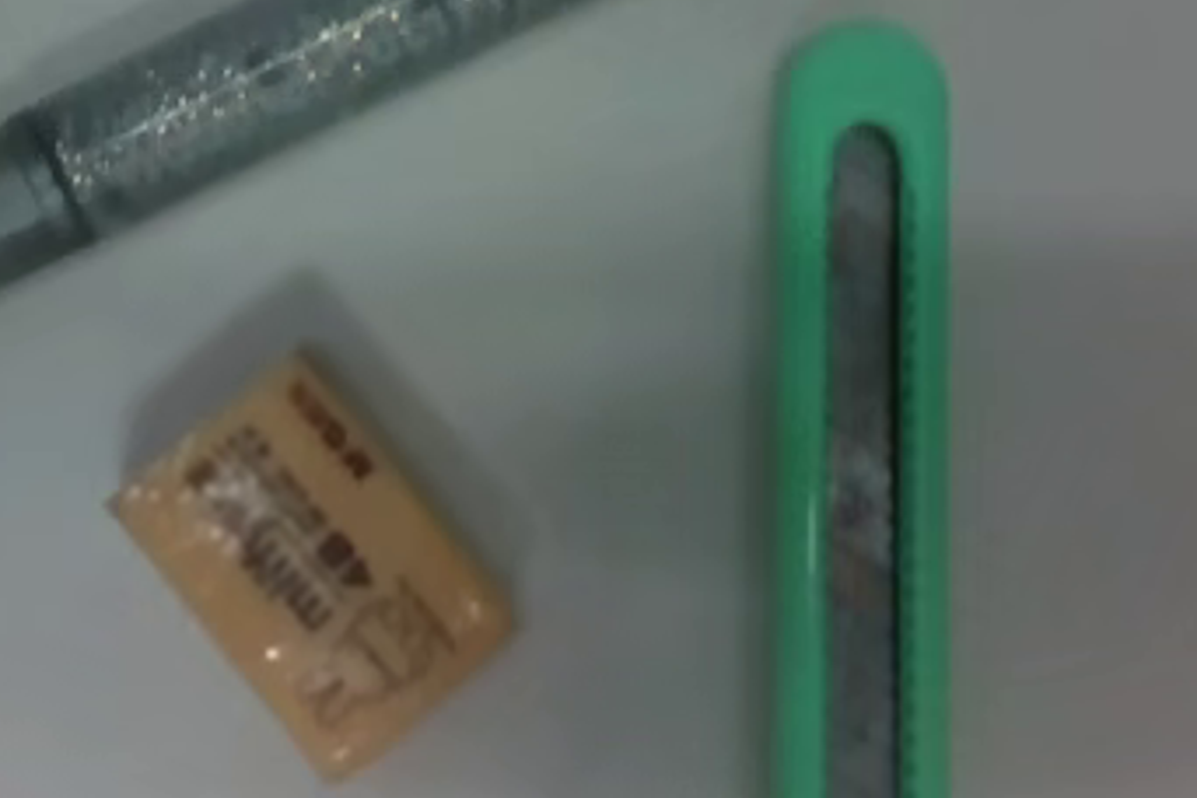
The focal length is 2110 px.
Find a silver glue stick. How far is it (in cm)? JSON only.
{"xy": [309, 71], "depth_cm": 19.0}
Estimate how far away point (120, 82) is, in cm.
19.1
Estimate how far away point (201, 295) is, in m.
0.197
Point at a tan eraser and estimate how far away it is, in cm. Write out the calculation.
Position in the image: (309, 575)
Endpoints: (202, 417), (436, 706)
Size in pixels = √((436 - 202)² + (706 - 417)²) = 372 px
True size ≈ 3.2 cm
Depth = focal length × true size / size in pixels = 2110 × 3.2 / 372 = 18.2 cm
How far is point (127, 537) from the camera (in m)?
0.195
